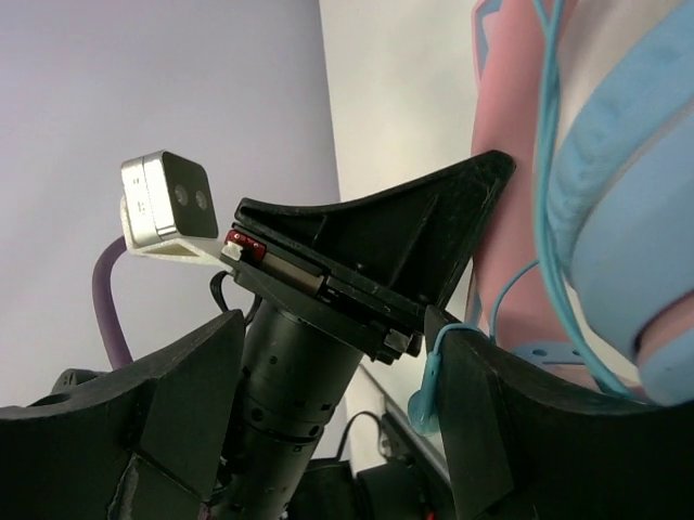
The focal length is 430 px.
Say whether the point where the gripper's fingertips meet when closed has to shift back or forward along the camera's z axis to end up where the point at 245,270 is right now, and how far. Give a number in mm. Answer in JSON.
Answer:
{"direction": "forward", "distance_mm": 32}

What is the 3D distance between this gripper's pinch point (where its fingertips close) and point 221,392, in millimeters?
45

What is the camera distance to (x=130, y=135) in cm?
56.4

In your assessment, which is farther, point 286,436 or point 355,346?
point 286,436

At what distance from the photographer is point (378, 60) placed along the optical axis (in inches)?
15.24

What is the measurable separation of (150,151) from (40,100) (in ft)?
0.453

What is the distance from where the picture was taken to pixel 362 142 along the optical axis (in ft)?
1.518

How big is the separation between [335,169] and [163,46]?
0.280 metres

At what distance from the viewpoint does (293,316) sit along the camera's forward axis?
18.6 cm

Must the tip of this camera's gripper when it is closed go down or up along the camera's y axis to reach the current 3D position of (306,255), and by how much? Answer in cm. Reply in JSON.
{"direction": "up", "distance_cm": 2.3}

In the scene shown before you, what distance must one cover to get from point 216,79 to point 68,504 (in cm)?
60.9

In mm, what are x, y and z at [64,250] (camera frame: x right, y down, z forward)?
(-379, -17, 565)

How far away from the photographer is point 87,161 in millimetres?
556

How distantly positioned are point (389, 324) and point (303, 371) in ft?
0.146

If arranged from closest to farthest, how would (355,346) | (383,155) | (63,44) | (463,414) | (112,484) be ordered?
1. (112,484)
2. (463,414)
3. (355,346)
4. (383,155)
5. (63,44)

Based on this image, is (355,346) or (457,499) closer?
(457,499)

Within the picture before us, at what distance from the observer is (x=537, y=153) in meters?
0.184

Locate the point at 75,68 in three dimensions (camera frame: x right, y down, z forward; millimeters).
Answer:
(-347, -247, 537)

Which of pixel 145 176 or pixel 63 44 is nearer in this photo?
pixel 145 176

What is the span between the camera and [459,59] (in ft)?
0.868

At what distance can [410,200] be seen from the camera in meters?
0.187

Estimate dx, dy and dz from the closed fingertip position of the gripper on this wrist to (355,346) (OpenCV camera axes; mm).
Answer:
(8, 14, 21)

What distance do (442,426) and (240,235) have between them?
11.6 cm

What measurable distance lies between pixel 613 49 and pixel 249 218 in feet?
0.523

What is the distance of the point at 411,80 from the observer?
0.331 meters

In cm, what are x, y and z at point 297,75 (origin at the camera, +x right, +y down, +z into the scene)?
(-7.3, -26.7, 60.5)

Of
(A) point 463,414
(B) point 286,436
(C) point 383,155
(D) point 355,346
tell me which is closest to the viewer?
(A) point 463,414
